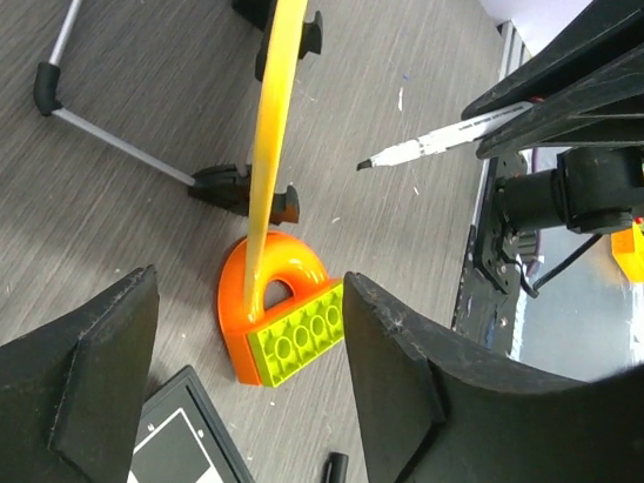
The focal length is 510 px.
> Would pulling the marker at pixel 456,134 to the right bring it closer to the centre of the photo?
no
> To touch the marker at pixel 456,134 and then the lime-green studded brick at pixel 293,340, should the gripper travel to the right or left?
left
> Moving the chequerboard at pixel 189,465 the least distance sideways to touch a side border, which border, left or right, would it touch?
left
